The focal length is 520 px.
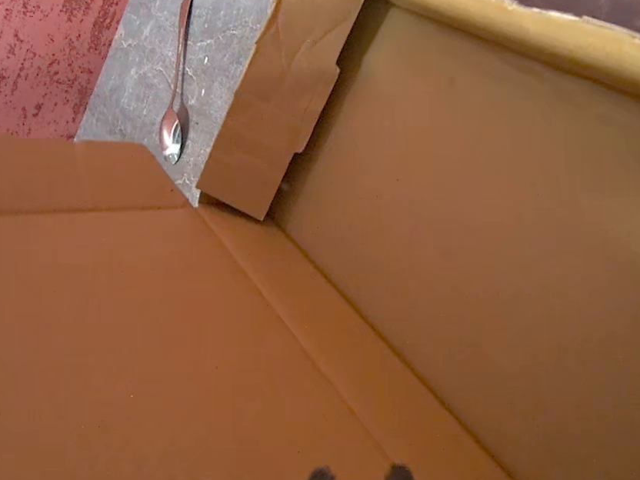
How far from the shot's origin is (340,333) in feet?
0.864

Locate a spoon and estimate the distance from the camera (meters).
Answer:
(175, 99), 0.497 meters

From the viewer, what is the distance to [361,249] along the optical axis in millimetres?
291

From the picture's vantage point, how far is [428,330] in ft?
0.844

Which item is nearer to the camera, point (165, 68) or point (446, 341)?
point (446, 341)

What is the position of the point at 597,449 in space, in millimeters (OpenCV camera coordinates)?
(107, 75, 198)

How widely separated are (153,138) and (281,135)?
241 millimetres

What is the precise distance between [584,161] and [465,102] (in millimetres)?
69

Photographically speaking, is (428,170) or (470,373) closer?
(470,373)

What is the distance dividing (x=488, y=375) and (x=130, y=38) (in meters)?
0.548

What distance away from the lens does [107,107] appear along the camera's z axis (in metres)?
0.621

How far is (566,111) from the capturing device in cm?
22.2

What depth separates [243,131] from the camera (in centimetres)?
32.4

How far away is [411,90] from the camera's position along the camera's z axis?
28.6 cm

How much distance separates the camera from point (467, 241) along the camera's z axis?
24.9 centimetres

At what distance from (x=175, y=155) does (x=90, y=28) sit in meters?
0.328

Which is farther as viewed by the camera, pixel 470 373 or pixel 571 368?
pixel 470 373

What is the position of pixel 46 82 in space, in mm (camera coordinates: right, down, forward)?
(-354, -193, 687)
